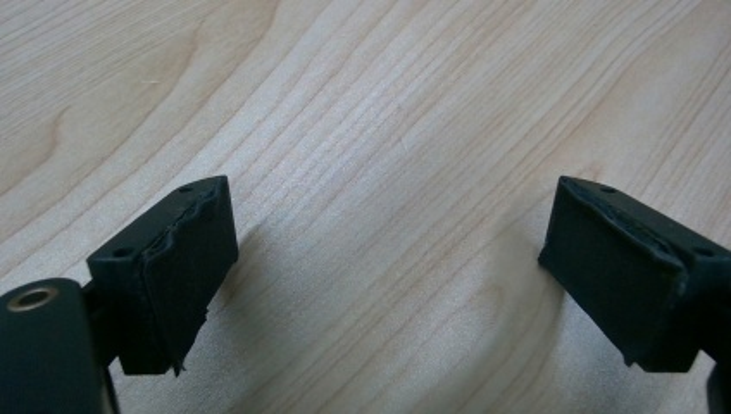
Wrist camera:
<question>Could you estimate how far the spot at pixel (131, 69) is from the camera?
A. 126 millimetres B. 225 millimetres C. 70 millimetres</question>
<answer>A</answer>
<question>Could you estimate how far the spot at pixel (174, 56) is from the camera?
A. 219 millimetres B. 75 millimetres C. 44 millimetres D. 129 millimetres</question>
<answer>D</answer>
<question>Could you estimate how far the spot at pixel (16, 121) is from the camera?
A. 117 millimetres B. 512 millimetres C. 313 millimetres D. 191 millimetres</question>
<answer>A</answer>
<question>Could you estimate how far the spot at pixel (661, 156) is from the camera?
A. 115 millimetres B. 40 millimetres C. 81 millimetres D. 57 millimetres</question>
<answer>A</answer>
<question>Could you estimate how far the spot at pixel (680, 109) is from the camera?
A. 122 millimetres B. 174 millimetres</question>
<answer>A</answer>
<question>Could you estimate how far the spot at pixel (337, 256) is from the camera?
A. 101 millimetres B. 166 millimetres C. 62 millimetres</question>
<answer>A</answer>
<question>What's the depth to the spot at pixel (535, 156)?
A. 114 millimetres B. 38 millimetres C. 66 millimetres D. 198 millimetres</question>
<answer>A</answer>
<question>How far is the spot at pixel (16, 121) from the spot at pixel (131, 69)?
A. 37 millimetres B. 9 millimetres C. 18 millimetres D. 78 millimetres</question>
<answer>A</answer>
